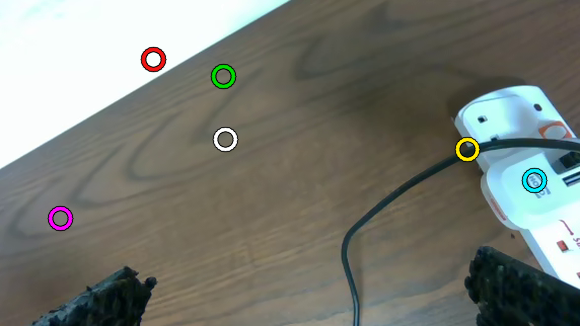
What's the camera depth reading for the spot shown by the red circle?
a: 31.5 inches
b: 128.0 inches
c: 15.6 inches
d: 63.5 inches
c
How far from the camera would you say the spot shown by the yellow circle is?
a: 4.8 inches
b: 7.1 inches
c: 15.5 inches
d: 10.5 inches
d
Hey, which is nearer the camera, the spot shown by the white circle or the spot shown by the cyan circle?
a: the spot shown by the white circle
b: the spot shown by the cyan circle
b
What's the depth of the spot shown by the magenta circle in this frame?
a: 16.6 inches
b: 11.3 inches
a
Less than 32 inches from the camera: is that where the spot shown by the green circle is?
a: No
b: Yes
b
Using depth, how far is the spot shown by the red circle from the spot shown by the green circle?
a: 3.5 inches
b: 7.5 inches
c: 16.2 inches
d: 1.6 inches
a
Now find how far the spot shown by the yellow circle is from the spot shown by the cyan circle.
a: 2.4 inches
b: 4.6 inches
a
